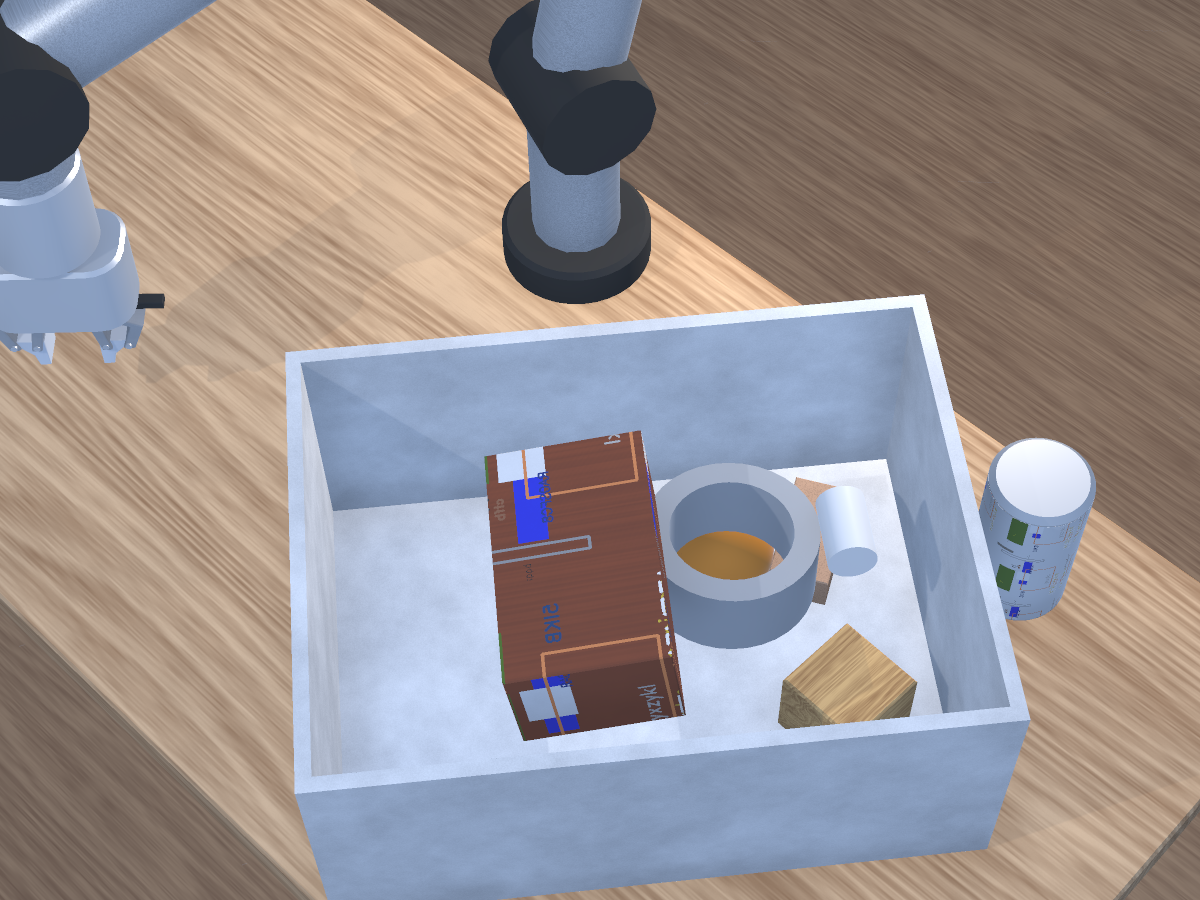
(1) I'd like to know the distance between the block seen at (845, 685) and the box seen at (581, 587). A rough figure will do.
Solution: 0.2 metres
(2) Let me know the depth of the spot at pixel (487, 707). A rough figure will do.
Solution: 1.3 metres
(3) Report the point-to-point distance between the spot at pixel (487, 707) and the cylinder seen at (846, 531). A rough figure will do.
Solution: 0.3 metres
(4) Report the point-to-point distance between the spot at pixel (533, 769) and the can seen at (1035, 522). A rough figure will do.
Solution: 0.4 metres
(5) How far off is the box seen at (581, 587) from whoever took this picture? A rough figure will do.
Solution: 1.2 metres
(6) What's the z-distance of the block seen at (845, 685) from the camera? A rough figure will do.
Solution: 1.3 metres
(7) Report the depth difference of the spot at pixel (661, 479) with respect to the spot at pixel (533, 769). A rough figure will do.
Solution: 0.3 metres
(8) Check whether the distance from the camera to the cylinder seen at (846, 531) is below 0.7 metres. (yes/no)
Solution: No
